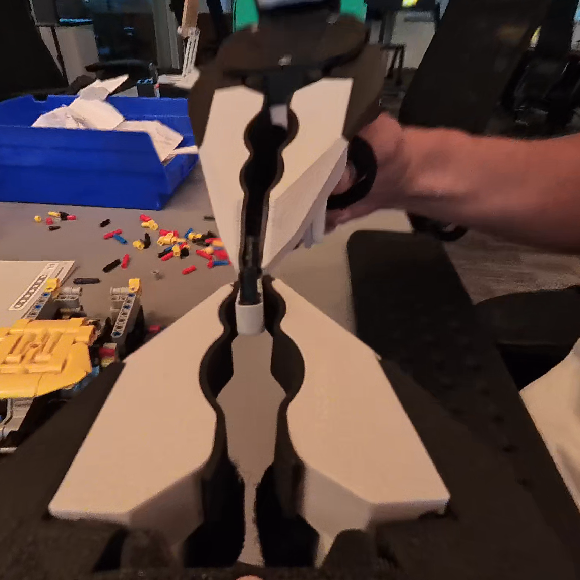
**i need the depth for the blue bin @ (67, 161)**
0.500 meters.

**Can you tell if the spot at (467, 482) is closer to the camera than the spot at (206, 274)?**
Yes.

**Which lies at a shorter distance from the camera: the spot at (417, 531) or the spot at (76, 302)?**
The spot at (417, 531).

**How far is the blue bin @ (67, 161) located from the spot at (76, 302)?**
0.278 meters.

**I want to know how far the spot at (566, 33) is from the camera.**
3.015 meters.

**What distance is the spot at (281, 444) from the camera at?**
0.076 meters.

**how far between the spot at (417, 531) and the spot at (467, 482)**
0.014 meters.

